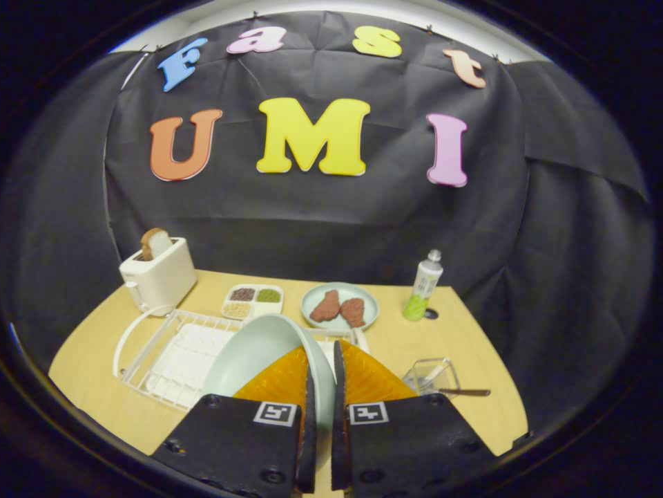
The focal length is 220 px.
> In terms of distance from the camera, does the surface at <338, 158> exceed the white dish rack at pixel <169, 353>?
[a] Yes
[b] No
a
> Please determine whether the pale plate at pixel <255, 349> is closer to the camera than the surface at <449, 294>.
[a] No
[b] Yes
b
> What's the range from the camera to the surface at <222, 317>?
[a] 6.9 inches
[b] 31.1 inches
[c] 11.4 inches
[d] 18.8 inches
d
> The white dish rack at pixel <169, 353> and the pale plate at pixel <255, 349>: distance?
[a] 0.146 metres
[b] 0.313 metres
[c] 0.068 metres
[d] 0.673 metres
b
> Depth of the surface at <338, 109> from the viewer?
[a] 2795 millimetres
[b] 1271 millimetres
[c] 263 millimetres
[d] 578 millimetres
d
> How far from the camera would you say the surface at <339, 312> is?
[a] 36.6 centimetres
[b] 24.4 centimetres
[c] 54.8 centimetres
c
